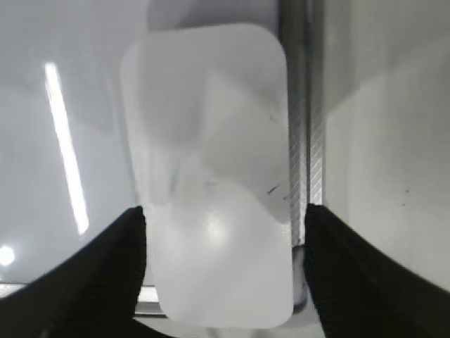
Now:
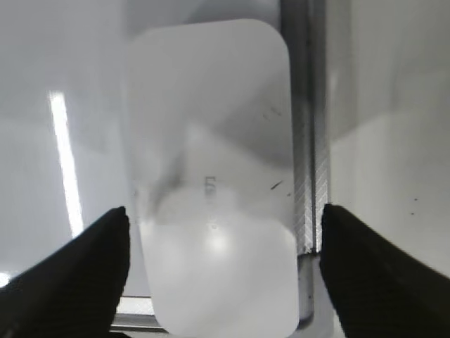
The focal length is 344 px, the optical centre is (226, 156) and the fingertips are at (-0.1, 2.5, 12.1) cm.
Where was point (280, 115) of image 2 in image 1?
[276, 121]
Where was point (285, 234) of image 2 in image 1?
[280, 229]
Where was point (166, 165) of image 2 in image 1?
[169, 162]
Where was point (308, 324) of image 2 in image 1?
[302, 308]
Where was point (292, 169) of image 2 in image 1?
[288, 175]
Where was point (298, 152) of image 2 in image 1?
[294, 151]
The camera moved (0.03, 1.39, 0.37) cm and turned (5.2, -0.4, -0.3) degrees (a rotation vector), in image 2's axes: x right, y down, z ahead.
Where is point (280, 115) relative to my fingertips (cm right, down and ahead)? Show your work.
In image 1: (276, 121)
Lens distortion: small
Corrected for the turn = (276, 121) rotated by (-5.2, 0.4, 0.3) degrees = (278, 153)
Disparity in y = 153 - 115 = 38 px
Pixels from centre = 153 - 156 = -3 px
Depth = (focal length × move down - pixels from centre × move ahead) / disparity = (344 × 1.39 - (-3) × 0.37) / 38 = (478.16 - (-1.11)) / 38 = 479.27 / 38 = 12.6 cm
Right of the camera = (x - centre x) × depth / focal length = (280 - 226) × 12.6 / 344 = 2.0 cm
Down from the camera = (y - centre y) × depth / focal length = (115 - 156) × 12.6 / 344 = -1.5 cm
From the fingertips = (right, down, depth) - fingertips = (2.0, -1.5, 12.6) - (-0.1, 2.5, 12.1) = (2.1, -4.0, 0.5) cm
Is that point where the fingertips would close? no
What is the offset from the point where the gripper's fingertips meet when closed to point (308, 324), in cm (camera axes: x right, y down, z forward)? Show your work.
In image 1: (302, 308)
Lens distortion: small
Corrected for the turn = (302, 308) rotated by (-5.2, 0.4, 0.3) degrees = (307, 348)
Disparity in y = 348 - 324 = 24 px
Pixels from centre = 348 - 156 = 192 px
Depth = (focal length × move down - pixels from centre × move ahead) / disparity = (344 × 1.39 - 192 × 0.37) / 24 = (478.16 - 71.04) / 24 = 407.12 / 24 = 17.0 cm
Right of the camera = (x - centre x) × depth / focal length = (308 - 226) × 17.0 / 344 = 4.1 cm
Down from the camera = (y - centre y) × depth / focal length = (324 - 156) × 17.0 / 344 = 8.3 cm
From the fingertips = (right, down, depth) - fingertips = (4.1, 8.3, 17.0) - (-0.1, 2.5, 12.1) = (4.2, 5.8, 4.9) cm
Is that point where the fingertips would close? no
